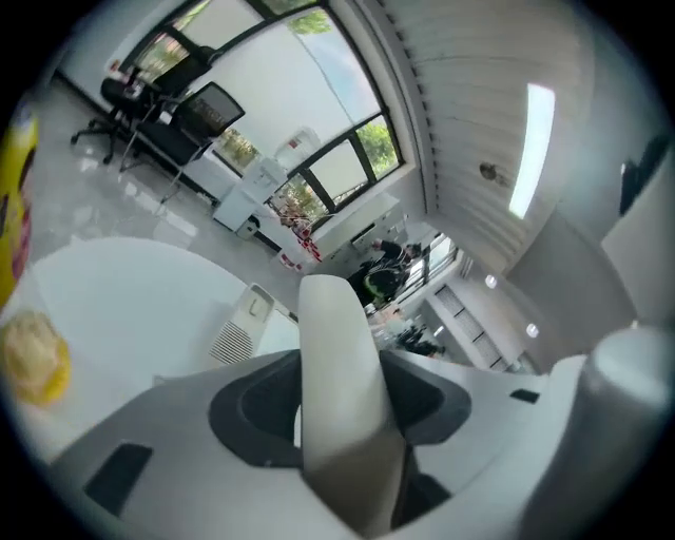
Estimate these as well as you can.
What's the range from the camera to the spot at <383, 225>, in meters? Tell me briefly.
Around 2.24 meters.
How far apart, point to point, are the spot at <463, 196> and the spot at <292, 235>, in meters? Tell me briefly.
2.79 meters or so.
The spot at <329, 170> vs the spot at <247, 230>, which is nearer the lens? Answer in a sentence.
The spot at <247, 230> is in front.
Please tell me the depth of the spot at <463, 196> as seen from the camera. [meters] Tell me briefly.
Around 2.07 meters.
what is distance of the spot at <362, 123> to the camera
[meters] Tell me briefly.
Maybe 1.71 meters.
